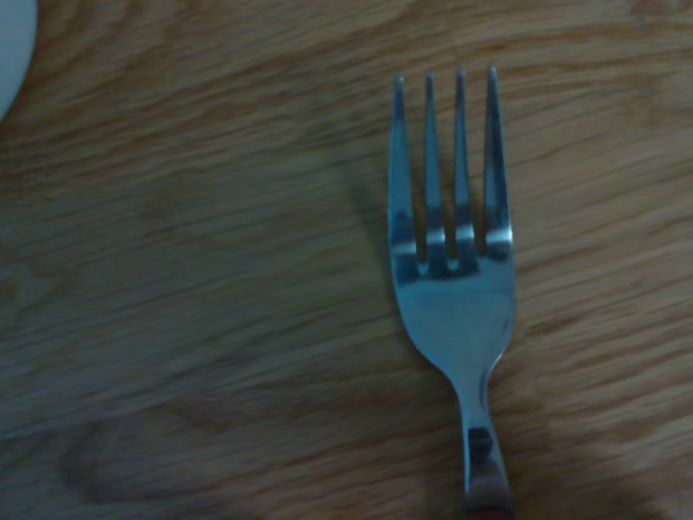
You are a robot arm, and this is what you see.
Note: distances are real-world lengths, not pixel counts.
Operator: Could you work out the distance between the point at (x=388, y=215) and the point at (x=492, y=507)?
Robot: 65 mm.
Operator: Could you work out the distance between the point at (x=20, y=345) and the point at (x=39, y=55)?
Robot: 69 mm.
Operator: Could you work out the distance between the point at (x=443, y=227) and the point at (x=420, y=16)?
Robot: 53 mm.
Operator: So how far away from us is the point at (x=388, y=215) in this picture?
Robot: 153 mm.
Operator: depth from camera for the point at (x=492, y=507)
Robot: 134 mm.
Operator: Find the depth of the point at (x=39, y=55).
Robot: 162 mm.
